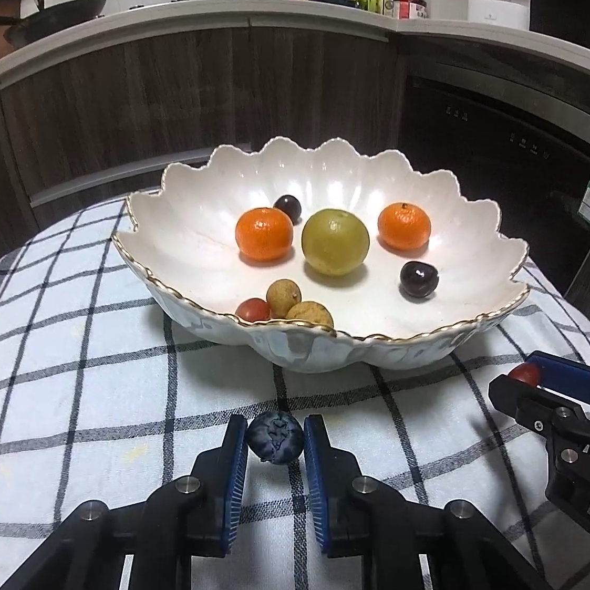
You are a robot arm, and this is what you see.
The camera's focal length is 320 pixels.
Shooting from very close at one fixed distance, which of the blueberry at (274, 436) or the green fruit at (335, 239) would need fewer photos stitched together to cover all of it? The blueberry.
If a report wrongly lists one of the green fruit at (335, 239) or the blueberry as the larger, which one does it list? The blueberry.
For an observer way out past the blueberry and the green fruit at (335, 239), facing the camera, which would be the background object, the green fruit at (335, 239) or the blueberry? The blueberry.
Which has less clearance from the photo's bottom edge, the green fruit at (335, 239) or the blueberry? The blueberry.
